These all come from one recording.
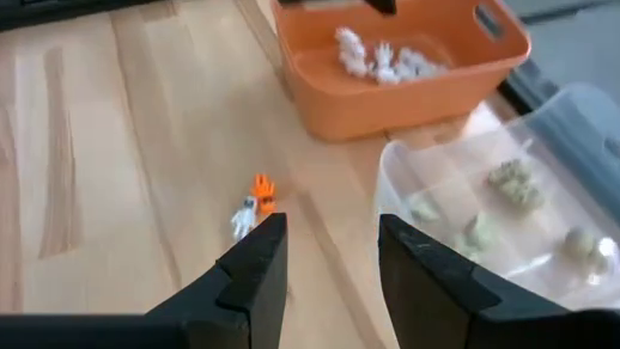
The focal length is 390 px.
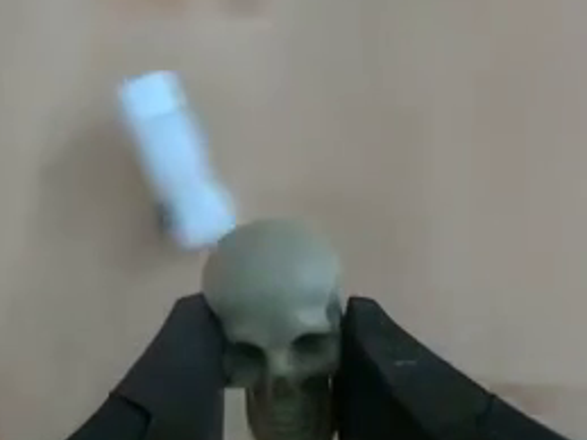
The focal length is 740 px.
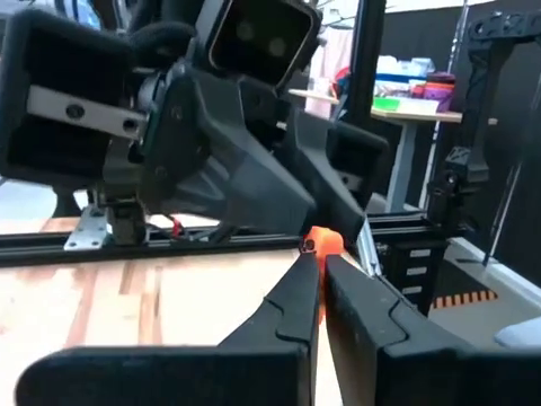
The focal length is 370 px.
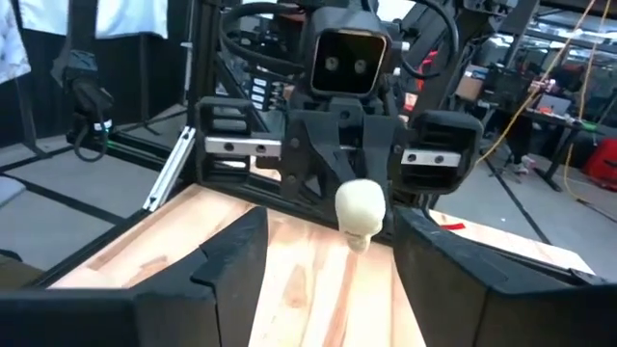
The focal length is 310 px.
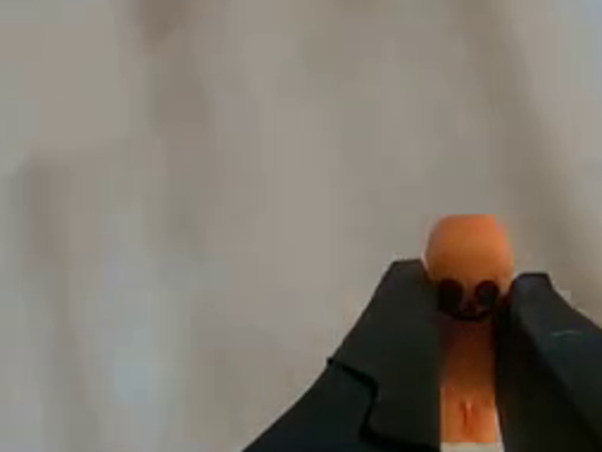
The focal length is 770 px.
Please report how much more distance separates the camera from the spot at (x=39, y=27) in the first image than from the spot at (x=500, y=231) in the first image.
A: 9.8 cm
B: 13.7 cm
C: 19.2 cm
A
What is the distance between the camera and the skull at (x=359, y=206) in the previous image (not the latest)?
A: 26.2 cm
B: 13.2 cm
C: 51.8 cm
B
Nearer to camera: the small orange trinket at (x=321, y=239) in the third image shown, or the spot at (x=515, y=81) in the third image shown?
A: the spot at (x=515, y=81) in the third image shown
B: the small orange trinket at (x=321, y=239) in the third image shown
B
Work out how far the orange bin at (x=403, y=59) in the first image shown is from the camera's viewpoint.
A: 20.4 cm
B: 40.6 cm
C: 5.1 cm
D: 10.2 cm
B
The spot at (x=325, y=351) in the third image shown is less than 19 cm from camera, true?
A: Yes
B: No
B
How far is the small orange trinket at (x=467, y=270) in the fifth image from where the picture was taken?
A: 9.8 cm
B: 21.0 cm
A
